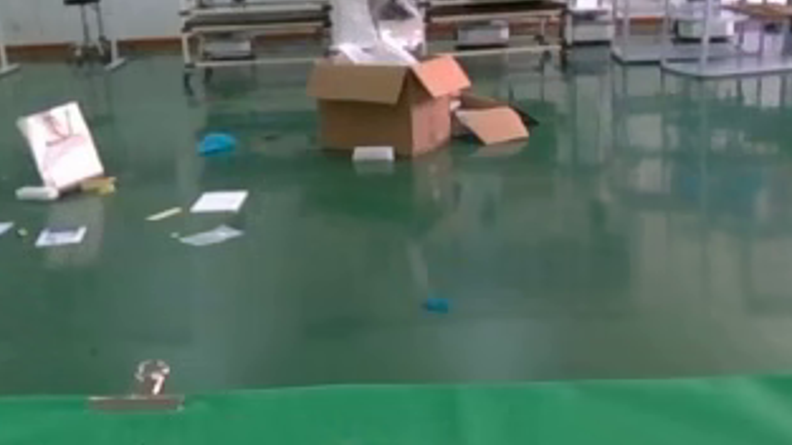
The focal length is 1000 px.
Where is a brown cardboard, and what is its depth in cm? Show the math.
Pixel: (373, 104)
Edge pixels: (320, 110), (449, 105)
Apparent span = √((449 − 320)² + (110 − 105)²) = 129 px
Actual span ≈ 58.2 cm
Distance from the camera = focal length × actual span ÷ apparent span = 1000 × 58.2 ÷ 129 = 451.2 cm
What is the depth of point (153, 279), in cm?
332.8
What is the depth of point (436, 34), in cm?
704.2
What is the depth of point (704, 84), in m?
6.052
